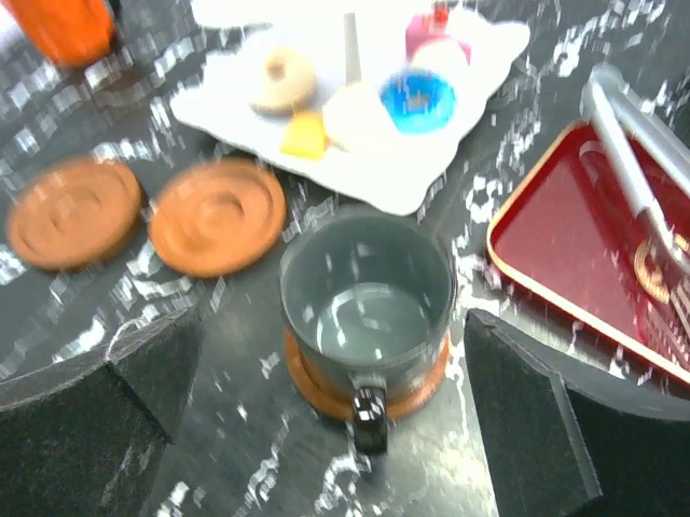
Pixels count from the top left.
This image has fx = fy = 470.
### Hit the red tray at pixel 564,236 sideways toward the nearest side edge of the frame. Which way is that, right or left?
right

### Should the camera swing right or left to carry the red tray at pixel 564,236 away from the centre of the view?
left

